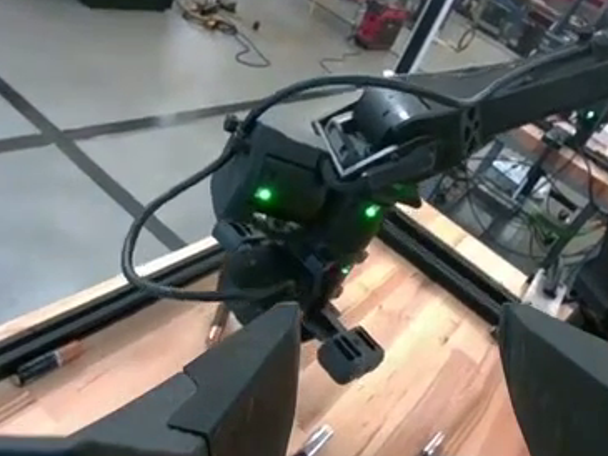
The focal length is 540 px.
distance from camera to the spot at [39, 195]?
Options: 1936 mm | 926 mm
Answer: 1936 mm
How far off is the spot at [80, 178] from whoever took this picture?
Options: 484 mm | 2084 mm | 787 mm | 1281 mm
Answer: 2084 mm
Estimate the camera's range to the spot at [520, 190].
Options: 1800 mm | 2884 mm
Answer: 2884 mm
